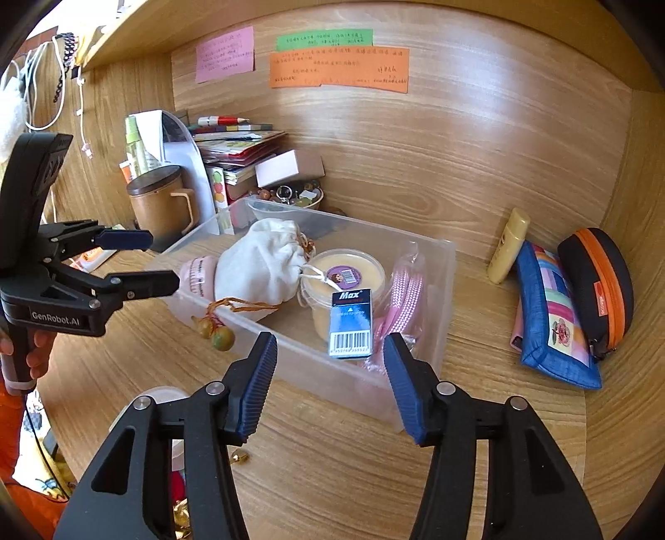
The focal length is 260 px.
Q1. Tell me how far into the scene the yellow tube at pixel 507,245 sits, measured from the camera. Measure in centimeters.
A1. Close to 26.3 centimeters.

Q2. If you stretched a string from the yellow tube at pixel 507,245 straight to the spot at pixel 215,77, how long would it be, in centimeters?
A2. ~54.2 centimeters

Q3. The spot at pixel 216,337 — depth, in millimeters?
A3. Roughly 173 millimeters.

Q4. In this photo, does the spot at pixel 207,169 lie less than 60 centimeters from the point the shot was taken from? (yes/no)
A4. yes

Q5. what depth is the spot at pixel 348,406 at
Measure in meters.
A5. I'd say 0.184 meters.

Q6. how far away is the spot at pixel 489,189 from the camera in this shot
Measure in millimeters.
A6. Approximately 279 millimeters.

